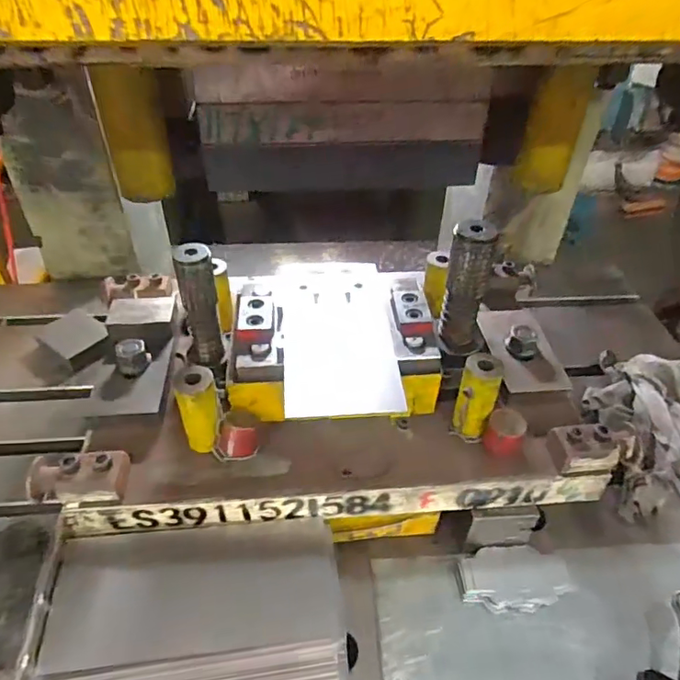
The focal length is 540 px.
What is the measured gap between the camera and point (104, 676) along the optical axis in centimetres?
50.2

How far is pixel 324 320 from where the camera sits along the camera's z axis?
2.085 ft

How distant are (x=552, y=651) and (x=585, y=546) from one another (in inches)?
5.82

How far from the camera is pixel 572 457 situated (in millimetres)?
559

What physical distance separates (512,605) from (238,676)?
0.301 metres

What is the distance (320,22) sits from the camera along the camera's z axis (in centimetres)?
16.5

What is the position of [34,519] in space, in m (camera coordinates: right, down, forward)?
(-0.300, 0.176, 0.528)

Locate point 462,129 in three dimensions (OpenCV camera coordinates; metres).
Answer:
(0.096, -0.166, 0.423)

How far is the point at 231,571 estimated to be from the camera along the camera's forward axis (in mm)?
561

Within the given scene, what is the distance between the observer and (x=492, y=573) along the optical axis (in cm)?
61.2

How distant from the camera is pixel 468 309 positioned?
0.643 metres

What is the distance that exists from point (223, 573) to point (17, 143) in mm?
767

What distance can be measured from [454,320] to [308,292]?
181 millimetres

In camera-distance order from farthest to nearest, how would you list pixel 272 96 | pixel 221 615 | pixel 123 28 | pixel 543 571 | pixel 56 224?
pixel 56 224, pixel 543 571, pixel 221 615, pixel 272 96, pixel 123 28

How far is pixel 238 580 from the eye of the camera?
56.1 cm

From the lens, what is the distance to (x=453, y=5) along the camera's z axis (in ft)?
0.539

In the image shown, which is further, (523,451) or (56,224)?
(56,224)

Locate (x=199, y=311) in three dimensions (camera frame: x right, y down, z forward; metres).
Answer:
(-0.155, -0.032, 0.596)

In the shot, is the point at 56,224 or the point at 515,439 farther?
the point at 56,224

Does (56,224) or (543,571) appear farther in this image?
(56,224)

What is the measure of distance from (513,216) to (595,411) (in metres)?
0.427

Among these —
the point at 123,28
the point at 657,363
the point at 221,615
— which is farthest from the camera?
the point at 657,363

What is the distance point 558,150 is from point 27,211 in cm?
92.4
